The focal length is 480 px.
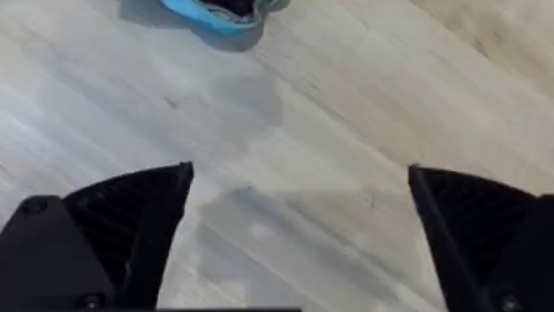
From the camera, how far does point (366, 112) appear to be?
44.7 centimetres

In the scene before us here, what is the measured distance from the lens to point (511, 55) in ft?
1.504

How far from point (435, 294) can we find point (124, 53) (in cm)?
35.9

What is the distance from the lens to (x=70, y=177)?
0.429 m

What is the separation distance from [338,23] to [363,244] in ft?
0.682

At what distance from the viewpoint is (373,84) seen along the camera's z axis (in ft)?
1.472

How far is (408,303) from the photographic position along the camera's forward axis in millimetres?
445

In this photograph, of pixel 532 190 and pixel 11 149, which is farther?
pixel 532 190

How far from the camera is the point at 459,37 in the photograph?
0.456 m

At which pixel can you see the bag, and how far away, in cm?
[252,0], 41.3 cm

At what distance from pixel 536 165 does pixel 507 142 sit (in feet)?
0.118

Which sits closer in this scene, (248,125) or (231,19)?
(231,19)

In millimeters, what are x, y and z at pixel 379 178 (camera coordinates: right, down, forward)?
(95, 21, 446)

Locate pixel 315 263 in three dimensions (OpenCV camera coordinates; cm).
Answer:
(3.5, 9.8, 44.0)

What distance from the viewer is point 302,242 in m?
0.440

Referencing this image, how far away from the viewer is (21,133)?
42.7 cm

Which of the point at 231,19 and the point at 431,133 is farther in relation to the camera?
the point at 431,133

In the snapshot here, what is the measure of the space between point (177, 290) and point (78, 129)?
0.166 metres
